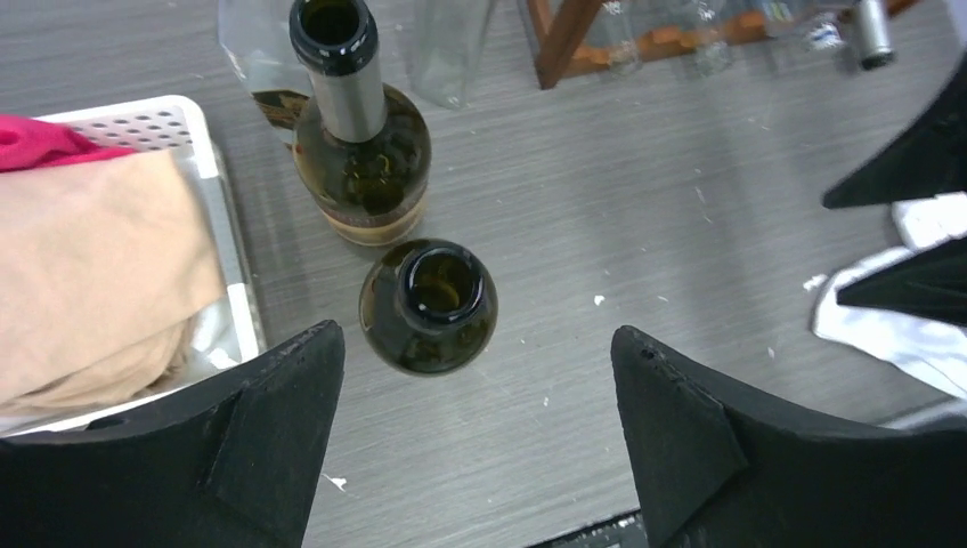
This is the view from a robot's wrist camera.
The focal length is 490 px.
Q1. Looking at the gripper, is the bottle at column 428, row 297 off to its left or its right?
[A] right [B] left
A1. [B]

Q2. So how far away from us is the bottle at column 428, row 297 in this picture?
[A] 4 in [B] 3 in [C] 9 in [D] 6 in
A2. [D]

